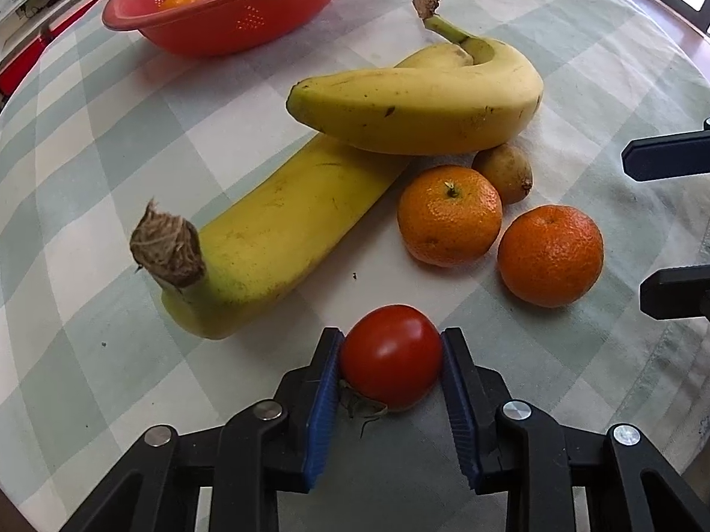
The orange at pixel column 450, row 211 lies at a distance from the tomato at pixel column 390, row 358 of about 5cm.
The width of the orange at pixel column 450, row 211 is 4cm.
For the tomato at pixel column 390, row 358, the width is 3cm.
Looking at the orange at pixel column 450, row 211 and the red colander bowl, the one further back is the red colander bowl.
